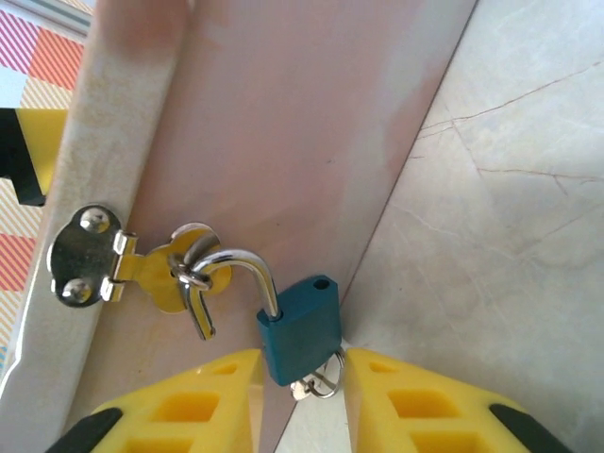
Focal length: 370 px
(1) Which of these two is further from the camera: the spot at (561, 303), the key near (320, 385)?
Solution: The key near (320, 385), I'd say.
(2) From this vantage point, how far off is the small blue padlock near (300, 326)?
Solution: It's roughly 10.2 cm from the lens.
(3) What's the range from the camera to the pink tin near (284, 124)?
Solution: 9.2 cm from the camera.
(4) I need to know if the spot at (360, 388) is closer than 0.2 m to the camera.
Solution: yes
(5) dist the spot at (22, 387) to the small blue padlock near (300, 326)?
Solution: Around 6.8 cm.
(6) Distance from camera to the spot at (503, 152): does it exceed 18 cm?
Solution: no
